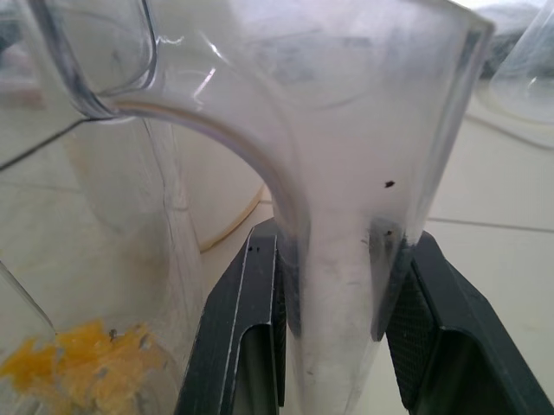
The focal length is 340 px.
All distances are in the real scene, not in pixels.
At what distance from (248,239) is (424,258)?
37 mm

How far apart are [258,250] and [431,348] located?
3.7cm

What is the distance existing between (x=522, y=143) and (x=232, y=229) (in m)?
0.293

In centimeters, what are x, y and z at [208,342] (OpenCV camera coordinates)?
(-1.1, 2.3, 5.8)

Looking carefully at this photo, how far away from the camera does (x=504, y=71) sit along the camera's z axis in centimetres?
37.1

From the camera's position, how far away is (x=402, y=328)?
6.9 cm

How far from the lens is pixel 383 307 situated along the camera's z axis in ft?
0.240

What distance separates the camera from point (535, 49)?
0.353m

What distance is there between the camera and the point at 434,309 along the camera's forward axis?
61 millimetres

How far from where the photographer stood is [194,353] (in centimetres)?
5.8

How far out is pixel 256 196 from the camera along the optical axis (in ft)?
0.776

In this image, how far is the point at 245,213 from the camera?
23.1 centimetres

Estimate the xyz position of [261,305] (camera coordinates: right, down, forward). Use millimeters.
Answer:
(-2, 18, 63)

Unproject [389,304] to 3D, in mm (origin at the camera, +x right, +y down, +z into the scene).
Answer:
(25, 20, 72)

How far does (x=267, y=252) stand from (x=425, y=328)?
0.109 ft

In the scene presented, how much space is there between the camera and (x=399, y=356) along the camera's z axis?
0.070 metres
